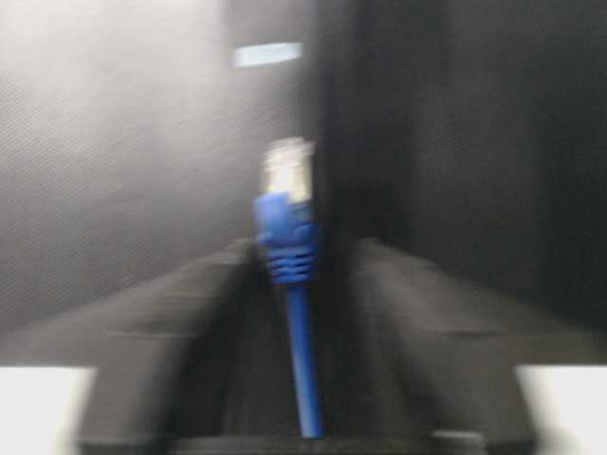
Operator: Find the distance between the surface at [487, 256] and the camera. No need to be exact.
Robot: around 6 in
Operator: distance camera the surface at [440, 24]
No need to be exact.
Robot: around 7 in
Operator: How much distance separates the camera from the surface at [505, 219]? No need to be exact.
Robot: around 6 in
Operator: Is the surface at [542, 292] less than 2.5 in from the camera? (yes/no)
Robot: no
